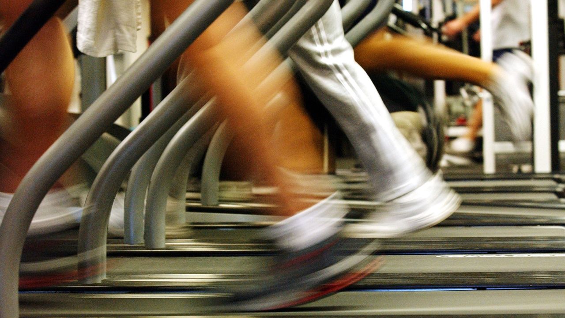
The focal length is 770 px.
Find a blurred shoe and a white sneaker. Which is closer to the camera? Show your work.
Blurred shoe: at (310, 259), depth ≈ 138.5 cm
White sneaker: at (409, 211), depth ≈ 166.7 cm
Comparison: 138.5 < 166.7
Closer: blurred shoe
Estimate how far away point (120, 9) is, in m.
1.603
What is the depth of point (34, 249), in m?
1.636
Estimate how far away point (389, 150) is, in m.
1.702
